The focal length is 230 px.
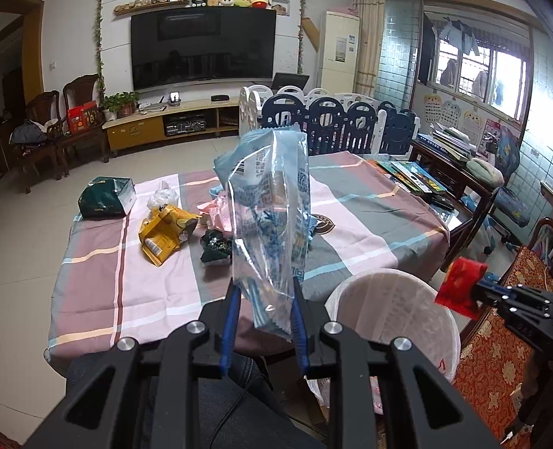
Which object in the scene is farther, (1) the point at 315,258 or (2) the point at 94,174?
(2) the point at 94,174

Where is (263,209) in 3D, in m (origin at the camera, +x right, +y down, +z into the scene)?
(-0.006, -0.007, 0.110)

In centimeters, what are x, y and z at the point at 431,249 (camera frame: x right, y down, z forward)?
(41.7, 6.5, 51.6)

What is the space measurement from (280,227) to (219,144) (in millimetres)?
2325

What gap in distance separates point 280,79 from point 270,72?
6.59 inches

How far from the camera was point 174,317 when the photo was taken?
0.314m

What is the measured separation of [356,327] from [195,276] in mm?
351

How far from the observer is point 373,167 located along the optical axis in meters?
0.799

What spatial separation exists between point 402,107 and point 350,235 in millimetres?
2764

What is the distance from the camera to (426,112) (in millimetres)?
2960

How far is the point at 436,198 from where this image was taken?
67.8 cm

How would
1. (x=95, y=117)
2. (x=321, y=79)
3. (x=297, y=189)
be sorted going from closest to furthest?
(x=297, y=189) < (x=95, y=117) < (x=321, y=79)

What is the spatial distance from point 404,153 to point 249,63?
2078mm

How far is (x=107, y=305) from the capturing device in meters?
0.307

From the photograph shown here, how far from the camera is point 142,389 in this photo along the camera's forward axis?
1.99 inches

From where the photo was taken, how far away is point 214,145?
217.7 cm

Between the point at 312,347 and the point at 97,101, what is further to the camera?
the point at 97,101

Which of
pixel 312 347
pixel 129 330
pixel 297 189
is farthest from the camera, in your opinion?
pixel 129 330

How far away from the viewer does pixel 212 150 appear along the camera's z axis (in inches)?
81.62

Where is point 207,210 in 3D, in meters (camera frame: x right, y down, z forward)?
(-0.145, -0.030, 0.473)

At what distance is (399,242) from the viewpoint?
0.502 meters

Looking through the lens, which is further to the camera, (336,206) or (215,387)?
(336,206)
